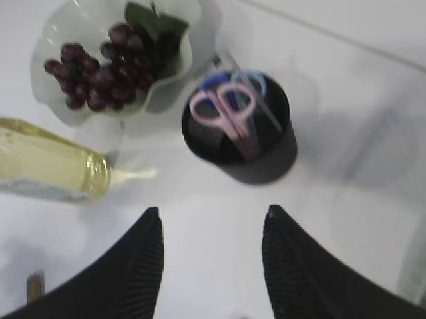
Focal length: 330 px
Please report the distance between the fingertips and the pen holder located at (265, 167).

15.4 centimeters

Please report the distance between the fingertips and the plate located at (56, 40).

40.6 centimeters

